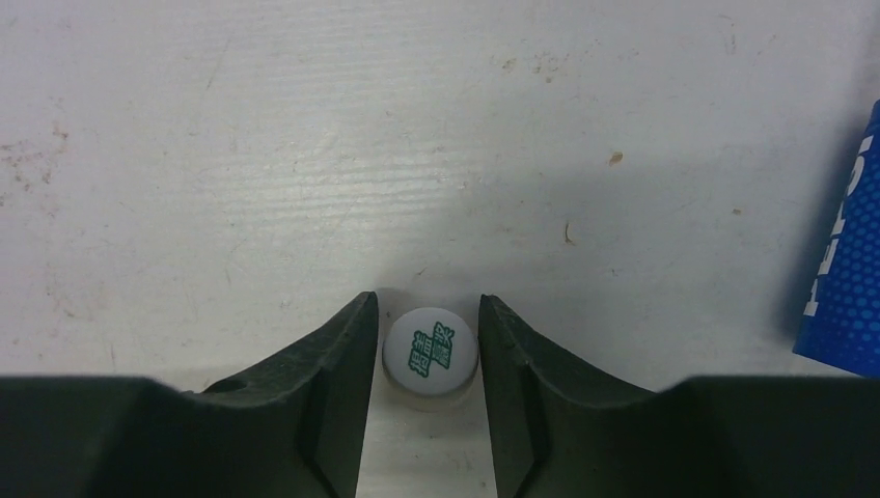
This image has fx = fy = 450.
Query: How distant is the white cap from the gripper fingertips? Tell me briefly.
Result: Distance from the fingertips to the white cap: 1.6 centimeters.
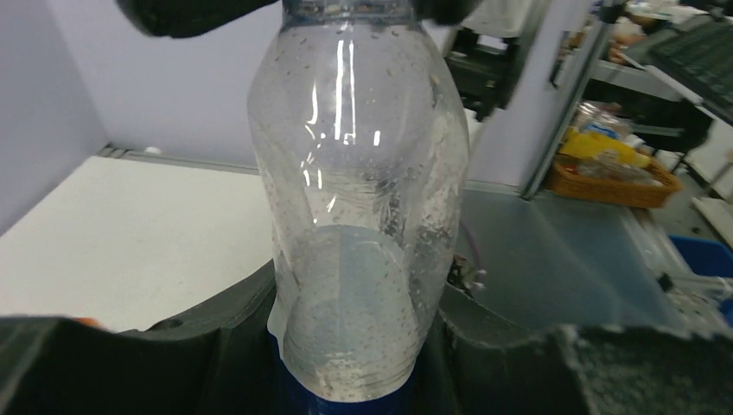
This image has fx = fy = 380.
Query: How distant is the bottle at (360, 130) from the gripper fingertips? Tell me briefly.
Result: Distance from the fingertips to the bottle at (360, 130): 9.1 centimeters.
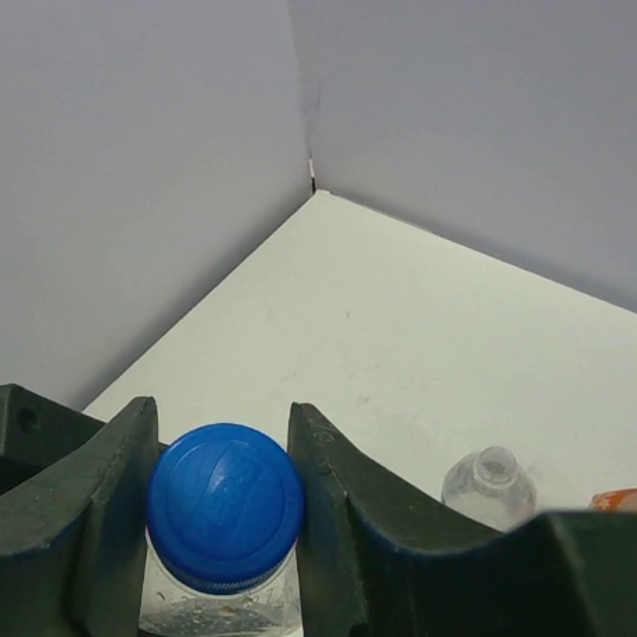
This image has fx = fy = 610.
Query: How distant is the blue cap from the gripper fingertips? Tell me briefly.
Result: Distance from the fingertips to the blue cap: 4.3 centimeters.
